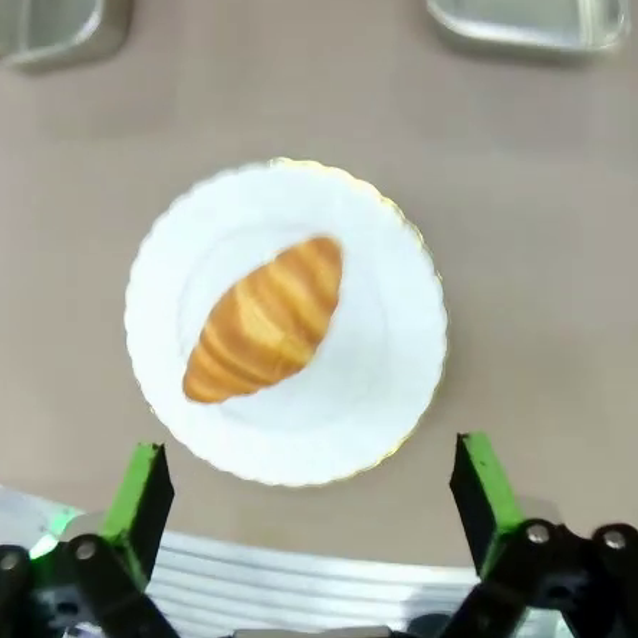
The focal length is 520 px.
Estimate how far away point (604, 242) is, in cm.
29.8
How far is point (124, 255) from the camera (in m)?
0.37
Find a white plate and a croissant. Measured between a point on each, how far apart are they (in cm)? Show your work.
White plate: pixel (321, 427), depth ≈ 35.1 cm
Croissant: pixel (263, 331), depth ≈ 30.7 cm
Difference in the image plane ≈ 7.8 cm
Depth difference = 35.1 − 30.7 = 4.4 cm
Total distance = √(difference in the image plane² + depth difference²) = √(7.8² + 4.4²) = 9.0 cm
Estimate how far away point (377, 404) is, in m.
0.34
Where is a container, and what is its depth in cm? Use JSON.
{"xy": [52, 10], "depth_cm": 35.6}
